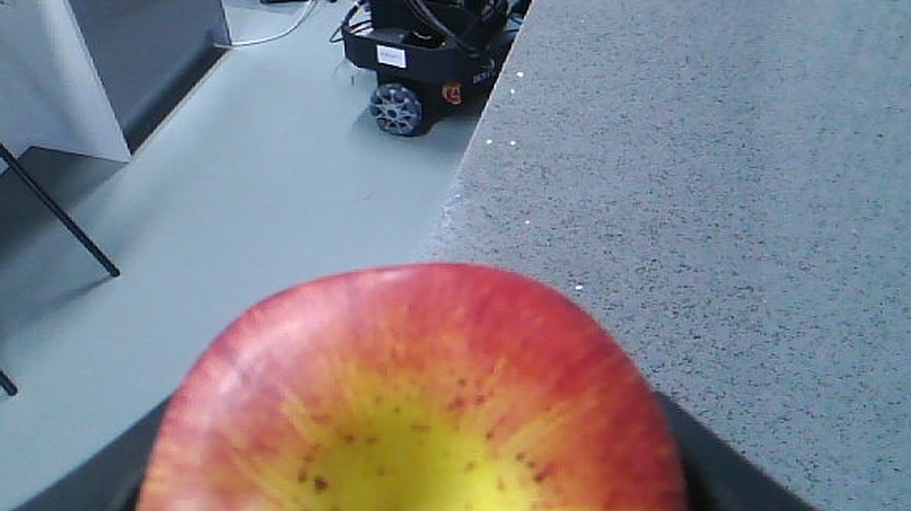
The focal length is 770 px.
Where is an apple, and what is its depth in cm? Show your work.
Location: (409, 448)
Opposite edges: (151, 457), (678, 457)
Span in the image = 678 - 151 = 527 px
Actual span ~ 5.9 cm
Distance = focal length * actual span / span in the image = 770 * 5.9 / 527 = 8.6 cm
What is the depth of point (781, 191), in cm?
66.4
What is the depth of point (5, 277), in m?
1.878
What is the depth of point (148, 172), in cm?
213.2
